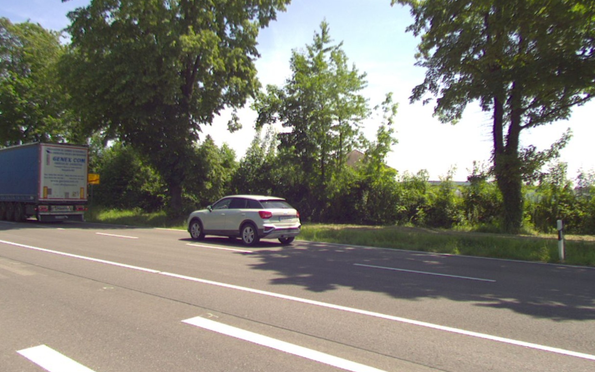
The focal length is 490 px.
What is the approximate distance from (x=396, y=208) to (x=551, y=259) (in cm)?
1462

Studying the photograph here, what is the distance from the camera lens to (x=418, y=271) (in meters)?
9.88

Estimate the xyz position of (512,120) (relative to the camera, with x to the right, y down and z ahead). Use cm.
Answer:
(906, -271, 2102)

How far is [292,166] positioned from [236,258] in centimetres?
1405

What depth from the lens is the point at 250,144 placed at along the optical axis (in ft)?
98.3

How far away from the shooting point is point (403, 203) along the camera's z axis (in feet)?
87.5

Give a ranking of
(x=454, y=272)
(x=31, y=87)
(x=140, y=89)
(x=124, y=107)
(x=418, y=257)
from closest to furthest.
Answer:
1. (x=454, y=272)
2. (x=418, y=257)
3. (x=140, y=89)
4. (x=124, y=107)
5. (x=31, y=87)

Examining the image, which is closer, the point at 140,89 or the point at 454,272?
the point at 454,272

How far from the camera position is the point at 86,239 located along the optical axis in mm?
16358

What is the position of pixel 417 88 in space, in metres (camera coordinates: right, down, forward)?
(4.76, -3.75, 19.69)

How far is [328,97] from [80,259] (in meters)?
17.2

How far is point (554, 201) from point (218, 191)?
680 inches

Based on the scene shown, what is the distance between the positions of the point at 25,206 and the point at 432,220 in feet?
70.0

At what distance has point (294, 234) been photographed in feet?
44.8

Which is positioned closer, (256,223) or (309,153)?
(256,223)

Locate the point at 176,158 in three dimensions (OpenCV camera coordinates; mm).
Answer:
(-6555, -1475, 26415)

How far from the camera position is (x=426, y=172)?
27.3 metres

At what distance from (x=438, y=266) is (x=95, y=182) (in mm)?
20135

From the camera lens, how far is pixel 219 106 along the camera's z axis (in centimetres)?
2479

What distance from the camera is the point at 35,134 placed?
45699mm

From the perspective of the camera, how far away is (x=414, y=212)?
27.4 m

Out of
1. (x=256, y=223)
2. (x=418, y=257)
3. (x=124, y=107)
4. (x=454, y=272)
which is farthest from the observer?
(x=124, y=107)

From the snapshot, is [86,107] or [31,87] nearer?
[86,107]
